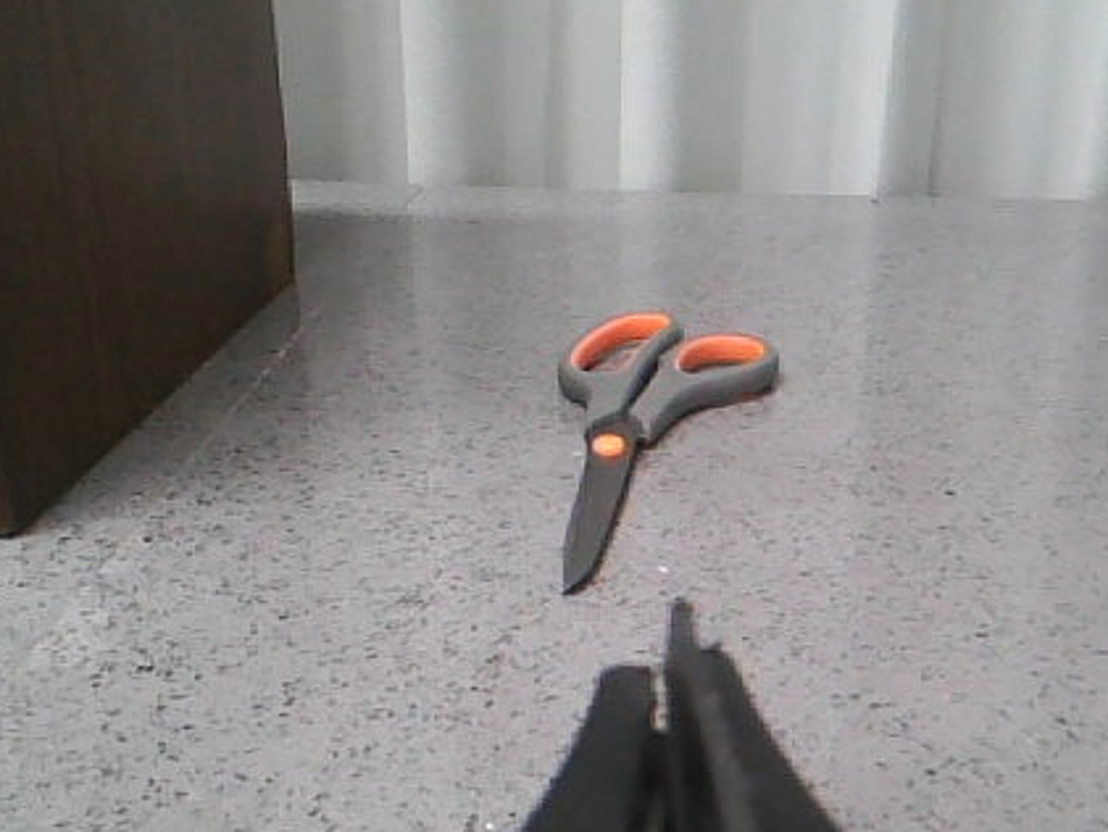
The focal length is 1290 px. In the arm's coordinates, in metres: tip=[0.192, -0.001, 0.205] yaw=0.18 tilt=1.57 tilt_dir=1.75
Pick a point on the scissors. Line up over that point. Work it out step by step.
Scissors: pixel (638, 412)
Going straight down, the gripper lands: below the image
Offset right in the image ≈ -0.009 m
Offset up in the image ≈ 0.302 m
Image right, in the arm's axes = (cos(yaw), sin(yaw)) = (cos(0.18), sin(0.18)) = (0.984, 0.179)
Image up, in the arm's axes = (-sin(yaw), cos(yaw)) = (-0.179, 0.984)
Move = offset right · image right + offset up · image up = -0.009 · (0.984, 0.179) + 0.302 · (-0.179, 0.984) = (-0.063, 0.296) m
Goal = tip + move = (0.192, -0.001) + (-0.063, 0.296) = (0.129, 0.295) m
Length of the move = √((-0.063)² + 0.296²) = 0.303 m
Lined up to begin with (within 0.02 m)? 0.303 ≥ 0.02, so no
